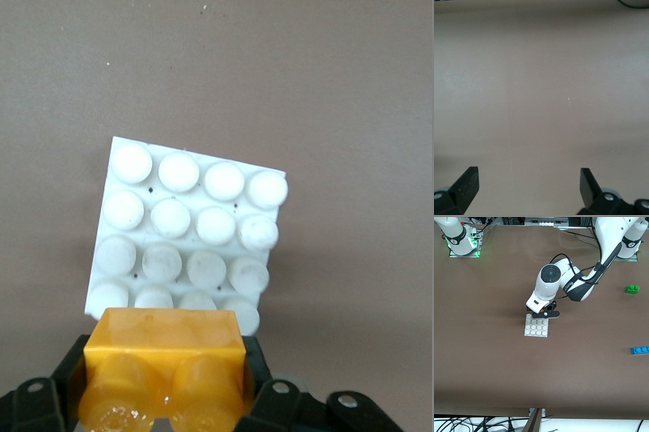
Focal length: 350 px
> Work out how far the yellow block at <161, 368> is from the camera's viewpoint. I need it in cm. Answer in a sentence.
I'd say 13.0 centimetres.
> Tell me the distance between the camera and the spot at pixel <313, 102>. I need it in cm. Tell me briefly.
About 26.6 centimetres from the camera.
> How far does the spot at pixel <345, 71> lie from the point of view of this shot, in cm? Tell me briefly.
Approximately 26.8 centimetres.
